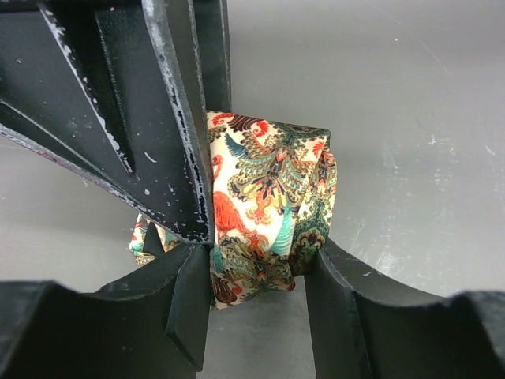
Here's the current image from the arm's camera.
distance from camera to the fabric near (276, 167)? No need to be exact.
approx. 104 mm

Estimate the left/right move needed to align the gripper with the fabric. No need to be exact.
right 6 mm

